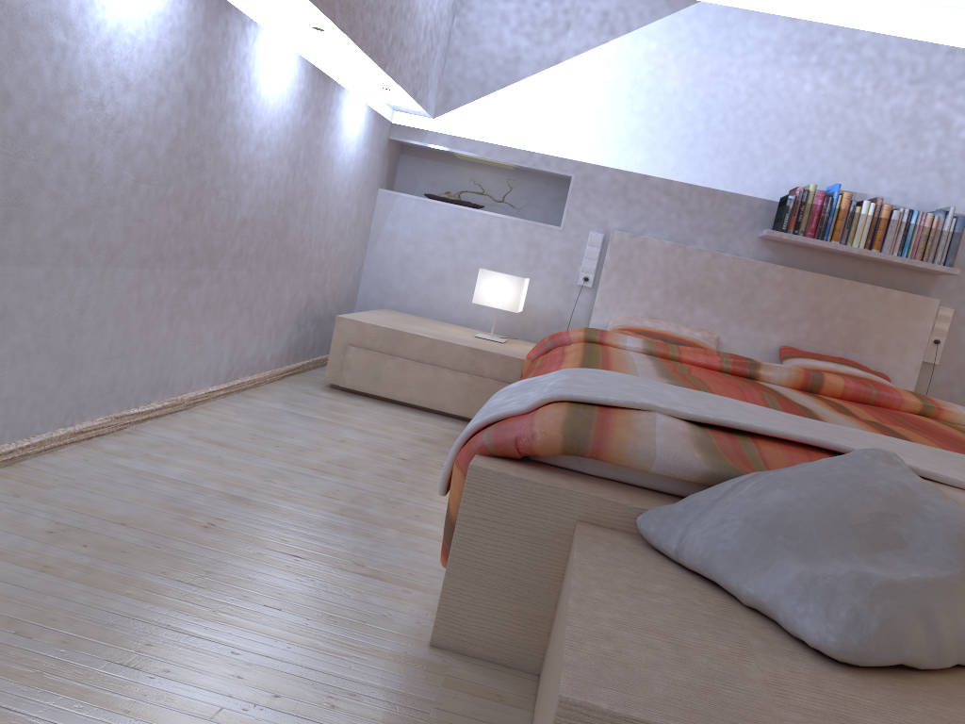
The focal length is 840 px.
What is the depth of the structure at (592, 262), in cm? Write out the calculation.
Opposite edges: (596, 232), (583, 286)
Real span ≈ 29.8 cm
Span in pixels = √((596 − 583)² + (286 − 232)²) = 56 px
Distance = focal length × real span / span in pixels = 840 × 29.8 / 56 = 447.0 cm
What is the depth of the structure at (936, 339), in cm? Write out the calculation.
Opposite edges: (947, 307), (931, 363)
Real span ≈ 29.4 cm
Span in pixels = √((947 − 931)² + (363 − 307)²) = 58 px
Distance = focal length × real span / span in pixels = 840 × 29.4 / 58 = 425.8 cm
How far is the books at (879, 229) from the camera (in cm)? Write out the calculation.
Opposite edges: (886, 203), (871, 249)
Real span ≈ 24.0 cm
Span in pixels = √((886 − 871)² + (249 − 203)²) = 48 px
Distance = focal length × real span / span in pixels = 840 × 24.0 / 48 = 420.0 cm
